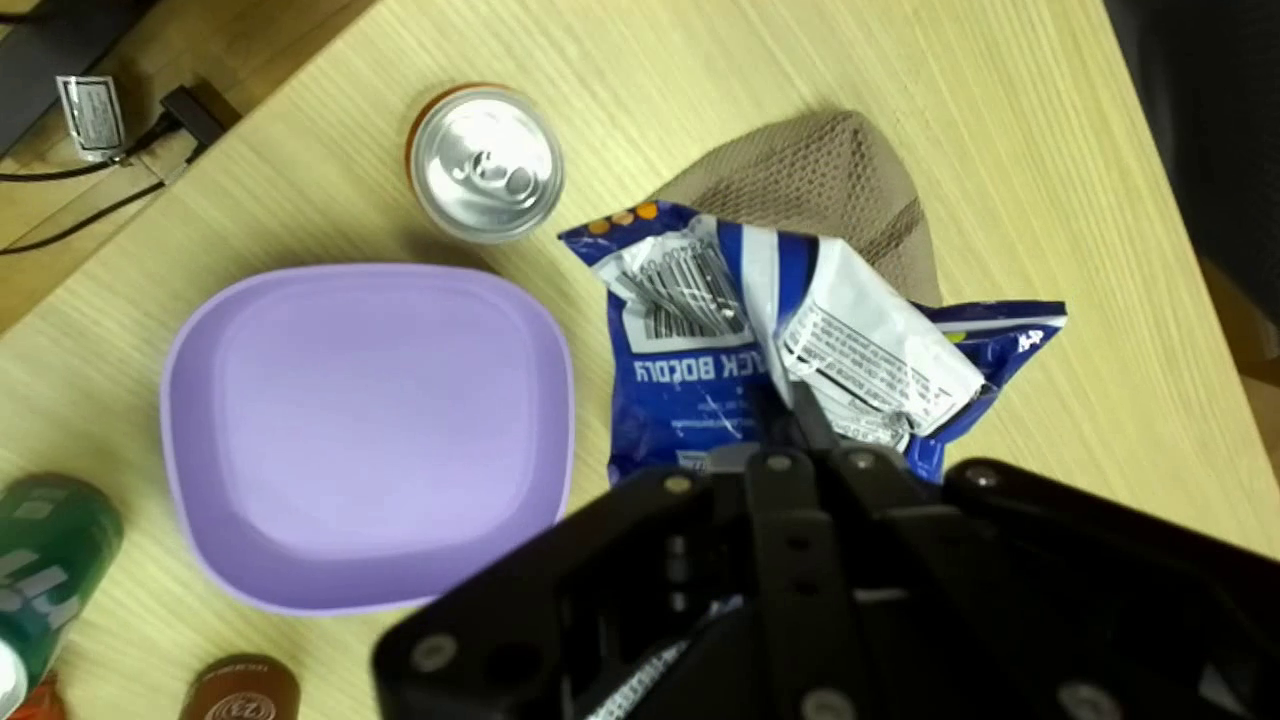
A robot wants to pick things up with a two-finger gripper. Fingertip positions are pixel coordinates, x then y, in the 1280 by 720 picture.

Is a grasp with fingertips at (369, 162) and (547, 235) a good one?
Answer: Yes

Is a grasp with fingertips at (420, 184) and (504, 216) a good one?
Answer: No

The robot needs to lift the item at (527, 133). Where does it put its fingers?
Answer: [[423, 239], [535, 80]]

